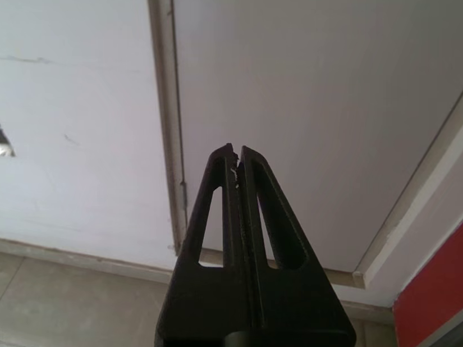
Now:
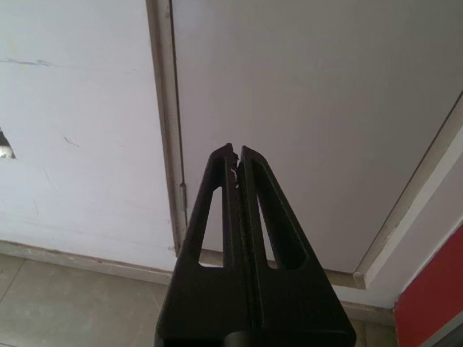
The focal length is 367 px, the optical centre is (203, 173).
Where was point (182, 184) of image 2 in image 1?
[182, 183]
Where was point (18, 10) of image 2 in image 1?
[19, 8]
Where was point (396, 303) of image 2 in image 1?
[395, 302]
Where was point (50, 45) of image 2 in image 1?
[50, 42]
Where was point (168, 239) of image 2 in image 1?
[167, 238]
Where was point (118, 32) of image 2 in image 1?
[119, 30]
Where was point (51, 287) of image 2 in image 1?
[51, 286]
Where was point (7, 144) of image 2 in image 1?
[6, 141]
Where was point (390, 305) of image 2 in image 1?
[390, 304]
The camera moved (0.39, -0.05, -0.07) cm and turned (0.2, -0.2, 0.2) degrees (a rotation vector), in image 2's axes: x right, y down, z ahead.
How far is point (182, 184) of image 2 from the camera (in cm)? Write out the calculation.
Same point in image 1: (182, 183)
Lens distortion: small
Corrected for the turn = (182, 183) rotated by (-0.2, 0.2, -0.2) degrees = (183, 184)
Parallax in x = 183 - 182 = 1 px, too small to triangulate
Estimated depth ≈ 92.5 cm
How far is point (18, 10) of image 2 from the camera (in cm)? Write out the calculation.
Same point in image 1: (19, 8)
Lens distortion: small
Corrected for the turn = (19, 8) rotated by (-0.2, 0.2, -0.2) degrees = (20, 10)
Parallax in x = 20 - 18 = 2 px, too small to triangulate
Estimated depth ≈ 63.1 cm
